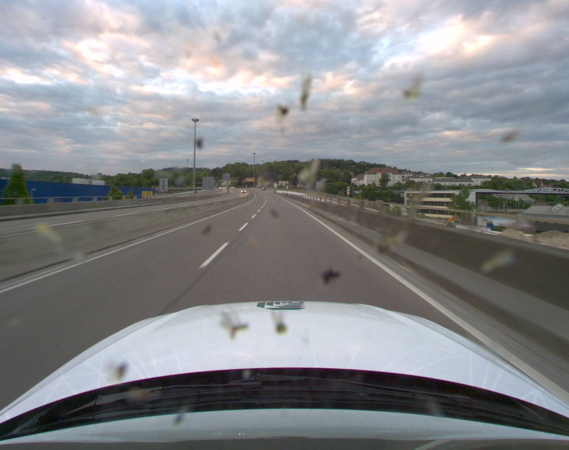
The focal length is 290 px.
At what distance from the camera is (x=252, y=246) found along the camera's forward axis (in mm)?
8398

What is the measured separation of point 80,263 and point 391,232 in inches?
312

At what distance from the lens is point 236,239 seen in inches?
378

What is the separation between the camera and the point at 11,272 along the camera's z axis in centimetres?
550

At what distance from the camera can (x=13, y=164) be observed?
53.4 metres

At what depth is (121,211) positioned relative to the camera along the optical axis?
915 inches

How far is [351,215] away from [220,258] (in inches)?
318

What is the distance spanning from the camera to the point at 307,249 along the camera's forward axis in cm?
794

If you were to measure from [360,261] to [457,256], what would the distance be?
1894 millimetres

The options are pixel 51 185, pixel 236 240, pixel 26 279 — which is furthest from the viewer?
pixel 51 185

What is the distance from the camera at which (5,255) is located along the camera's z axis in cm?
598

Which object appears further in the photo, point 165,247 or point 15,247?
point 165,247

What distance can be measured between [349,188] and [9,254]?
5744 centimetres

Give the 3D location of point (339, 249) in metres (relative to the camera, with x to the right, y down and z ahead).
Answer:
(1.45, 0.63, 7.91)

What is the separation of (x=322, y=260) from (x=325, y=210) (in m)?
14.1

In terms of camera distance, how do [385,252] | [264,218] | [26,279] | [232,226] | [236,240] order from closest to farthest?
[26,279] < [385,252] < [236,240] < [232,226] < [264,218]

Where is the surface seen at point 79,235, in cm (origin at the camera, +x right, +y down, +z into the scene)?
(-584, 28, 824)

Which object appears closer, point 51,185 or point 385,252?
point 385,252

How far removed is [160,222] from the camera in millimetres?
13707

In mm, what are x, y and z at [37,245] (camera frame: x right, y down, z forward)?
(-5810, 473, 6786)

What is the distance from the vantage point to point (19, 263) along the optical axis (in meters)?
5.98

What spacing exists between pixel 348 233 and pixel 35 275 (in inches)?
345

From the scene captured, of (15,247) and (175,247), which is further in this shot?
(175,247)
